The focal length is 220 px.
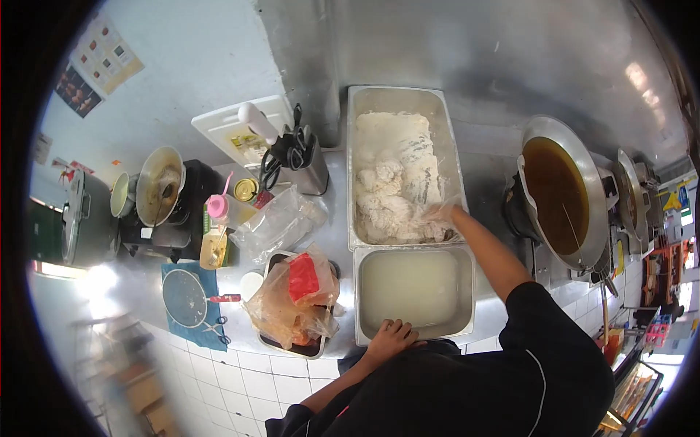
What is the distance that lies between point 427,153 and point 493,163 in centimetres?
25.9

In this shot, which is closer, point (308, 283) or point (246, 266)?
point (308, 283)

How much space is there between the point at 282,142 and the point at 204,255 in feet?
1.65

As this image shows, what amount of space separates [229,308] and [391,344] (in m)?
0.56

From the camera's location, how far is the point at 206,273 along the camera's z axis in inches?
24.63

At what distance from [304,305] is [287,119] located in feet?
1.38

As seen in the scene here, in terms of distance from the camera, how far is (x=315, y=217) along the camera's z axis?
0.67 m

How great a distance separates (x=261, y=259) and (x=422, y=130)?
71.2cm

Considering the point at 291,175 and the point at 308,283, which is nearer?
the point at 308,283

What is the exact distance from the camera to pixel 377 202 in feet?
2.15

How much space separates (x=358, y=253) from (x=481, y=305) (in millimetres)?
474

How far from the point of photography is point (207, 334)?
1.894ft

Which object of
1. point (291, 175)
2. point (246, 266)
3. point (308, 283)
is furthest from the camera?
point (246, 266)

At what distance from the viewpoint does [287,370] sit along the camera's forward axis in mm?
1283

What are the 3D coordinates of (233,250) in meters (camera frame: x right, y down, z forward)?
(-0.488, 0.118, 0.679)

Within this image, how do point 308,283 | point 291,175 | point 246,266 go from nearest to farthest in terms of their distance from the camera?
point 308,283 → point 291,175 → point 246,266

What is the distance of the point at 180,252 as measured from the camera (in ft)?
1.92

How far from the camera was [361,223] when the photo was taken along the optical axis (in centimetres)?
66.9

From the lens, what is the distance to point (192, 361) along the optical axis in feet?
3.92

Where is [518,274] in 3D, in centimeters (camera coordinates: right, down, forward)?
(28.1, 10.9, 34.9)

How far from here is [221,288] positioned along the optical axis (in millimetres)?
654

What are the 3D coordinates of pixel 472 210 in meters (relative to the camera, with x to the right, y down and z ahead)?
(0.372, -0.024, 0.760)

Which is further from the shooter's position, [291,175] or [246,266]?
[246,266]
